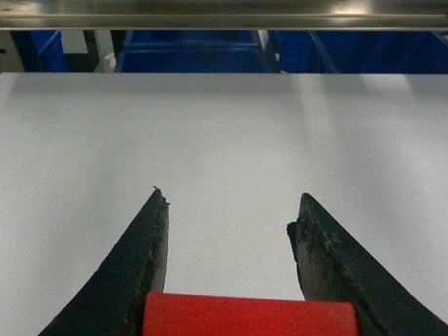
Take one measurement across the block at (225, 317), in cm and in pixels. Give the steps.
Physical span ≈ 3.7 cm
Opposite edges: (145, 317), (356, 317)
Span in pixels = 356 − 145 = 211 px
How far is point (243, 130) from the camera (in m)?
0.375
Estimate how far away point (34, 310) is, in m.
0.259
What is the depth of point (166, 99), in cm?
40.8
